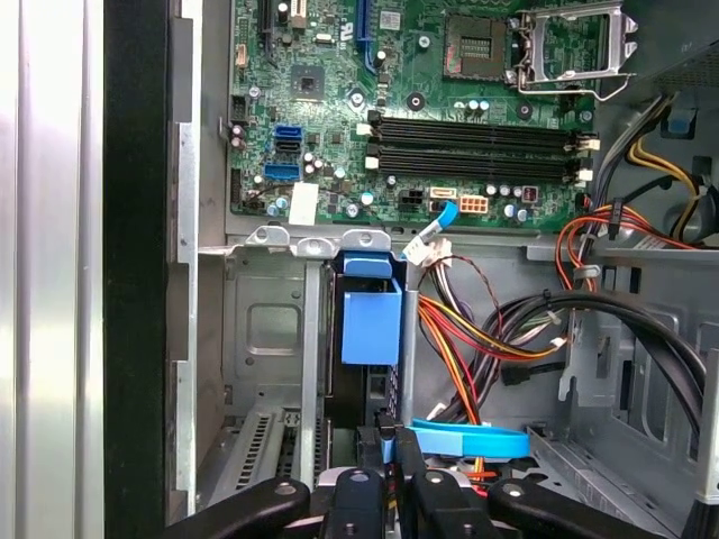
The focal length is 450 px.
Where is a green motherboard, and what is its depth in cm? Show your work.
Position in the image: (338, 79)
Edges: (230, 110), (592, 116)
Size in the image = √((592 − 230)² + (116 − 110)²) = 362 px
Physical size ≈ 24.0 cm
Depth = focal length × physical size ÷ size in the image = 450 × 24.0 ÷ 362 = 29.8 cm
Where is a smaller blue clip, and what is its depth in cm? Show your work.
Position in the image: (440, 438)
Edges: (468, 455), (471, 424)
Size in the image = √((471 − 468)² + (455 − 424)²) = 31 px
Physical size ≈ 1.1 cm
Depth = focal length × physical size ÷ size in the image = 450 × 1.1 ÷ 31 = 16.0 cm
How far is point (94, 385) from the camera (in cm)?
30.7
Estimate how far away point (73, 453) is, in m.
0.310
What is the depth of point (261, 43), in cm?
28.1
